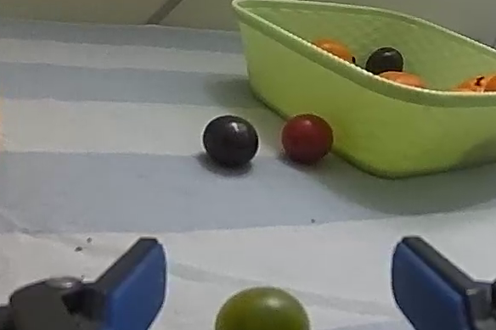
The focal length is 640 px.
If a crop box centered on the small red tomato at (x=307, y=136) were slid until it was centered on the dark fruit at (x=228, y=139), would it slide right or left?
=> left
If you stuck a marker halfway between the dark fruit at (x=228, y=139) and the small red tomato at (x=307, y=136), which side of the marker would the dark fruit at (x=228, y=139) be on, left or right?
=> left
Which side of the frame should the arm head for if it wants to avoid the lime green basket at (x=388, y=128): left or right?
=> left
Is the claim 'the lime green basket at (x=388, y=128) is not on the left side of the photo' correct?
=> yes
